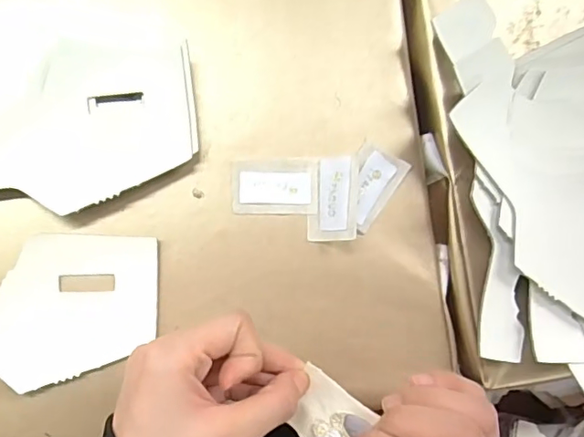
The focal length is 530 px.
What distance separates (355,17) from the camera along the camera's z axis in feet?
1.213

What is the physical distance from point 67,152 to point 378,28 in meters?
0.218

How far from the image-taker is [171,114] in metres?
0.331

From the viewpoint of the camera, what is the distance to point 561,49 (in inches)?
13.81

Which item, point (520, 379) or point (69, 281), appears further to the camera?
point (520, 379)

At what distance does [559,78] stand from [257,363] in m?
0.255

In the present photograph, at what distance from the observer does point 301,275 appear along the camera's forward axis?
34.8 cm

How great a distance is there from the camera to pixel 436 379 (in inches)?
10.06

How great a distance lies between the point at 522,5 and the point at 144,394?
1.134 feet

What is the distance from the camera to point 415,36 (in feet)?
1.246

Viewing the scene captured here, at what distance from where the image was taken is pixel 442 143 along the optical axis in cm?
37.0

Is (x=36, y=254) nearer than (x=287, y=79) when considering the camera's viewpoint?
Yes

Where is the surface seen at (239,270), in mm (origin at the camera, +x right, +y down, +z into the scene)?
(-35, 34, 342)

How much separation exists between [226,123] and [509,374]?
0.247 meters

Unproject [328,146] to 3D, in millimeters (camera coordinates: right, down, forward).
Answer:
(22, -46, 358)

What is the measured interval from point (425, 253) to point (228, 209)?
134 mm

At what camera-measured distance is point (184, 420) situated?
22.4 centimetres

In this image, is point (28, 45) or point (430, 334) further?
point (430, 334)

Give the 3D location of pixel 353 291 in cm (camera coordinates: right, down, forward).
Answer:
(3.8, 4.9, 35.2)

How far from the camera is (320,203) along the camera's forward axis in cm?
35.0

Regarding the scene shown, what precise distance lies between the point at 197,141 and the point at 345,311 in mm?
144
